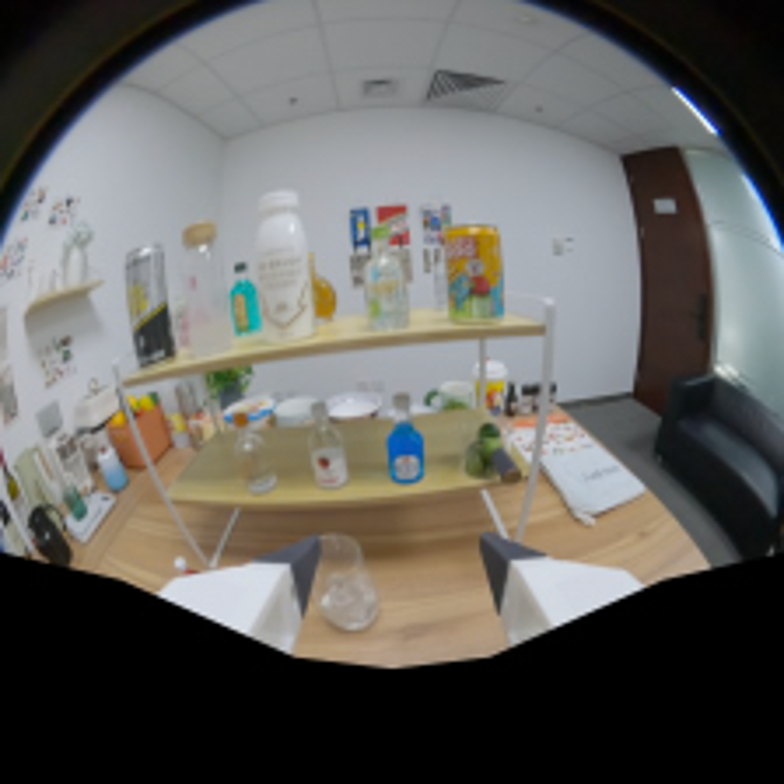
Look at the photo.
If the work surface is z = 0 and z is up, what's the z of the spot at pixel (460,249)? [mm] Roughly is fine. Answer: It's 401 millimeters up.
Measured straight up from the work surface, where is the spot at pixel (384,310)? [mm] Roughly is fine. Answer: Its height is 349 millimeters.
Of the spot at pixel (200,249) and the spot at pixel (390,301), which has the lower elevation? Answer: The spot at pixel (390,301) is lower.
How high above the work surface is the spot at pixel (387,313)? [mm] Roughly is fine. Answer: It's 346 millimeters up.
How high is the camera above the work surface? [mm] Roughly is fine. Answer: The camera is at 378 millimeters.
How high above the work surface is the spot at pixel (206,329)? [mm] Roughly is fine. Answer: It's 357 millimeters up.
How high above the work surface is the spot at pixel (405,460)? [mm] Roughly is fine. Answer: Its height is 192 millimeters.
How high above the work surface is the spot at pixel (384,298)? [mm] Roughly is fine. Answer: It's 360 millimeters up.
